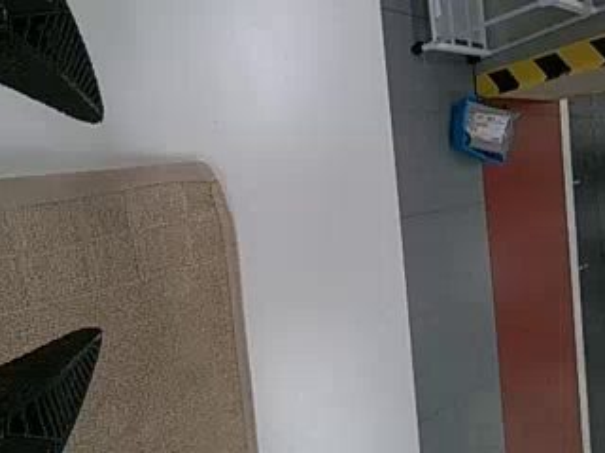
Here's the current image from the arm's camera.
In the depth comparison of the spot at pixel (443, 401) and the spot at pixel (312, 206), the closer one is the spot at pixel (312, 206).
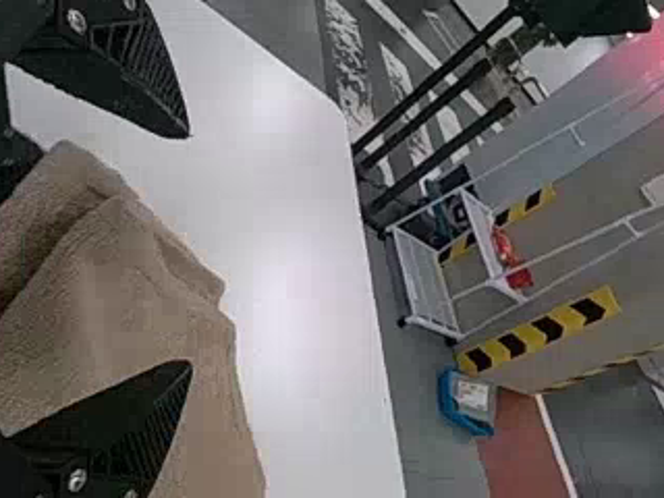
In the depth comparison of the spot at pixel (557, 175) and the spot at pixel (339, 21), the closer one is the spot at pixel (557, 175).
